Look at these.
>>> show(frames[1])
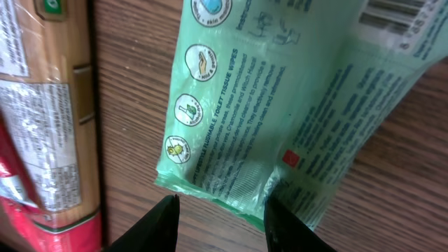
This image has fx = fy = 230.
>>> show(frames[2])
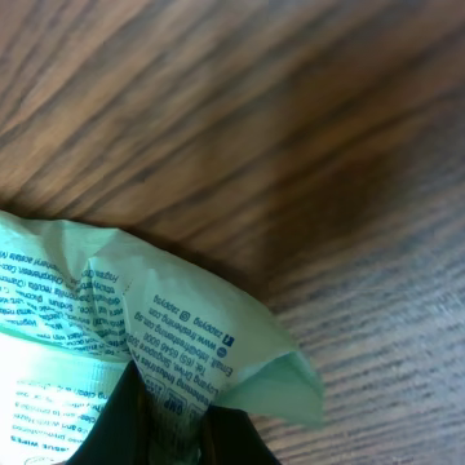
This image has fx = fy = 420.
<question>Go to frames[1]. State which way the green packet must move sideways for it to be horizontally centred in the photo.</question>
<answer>Left.</answer>
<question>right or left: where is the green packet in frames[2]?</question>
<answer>Left.</answer>
